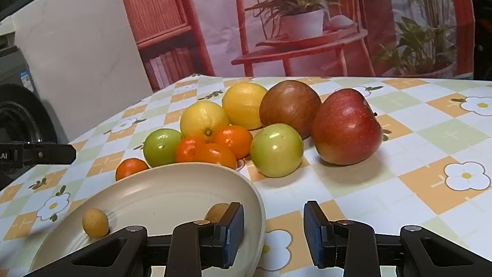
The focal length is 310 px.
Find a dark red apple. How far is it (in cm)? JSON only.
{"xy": [347, 132], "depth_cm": 23.2}
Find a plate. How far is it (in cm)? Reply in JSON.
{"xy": [159, 198], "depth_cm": 26.6}
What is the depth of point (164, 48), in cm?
89.0
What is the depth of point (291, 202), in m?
0.239
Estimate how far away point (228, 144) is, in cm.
30.1
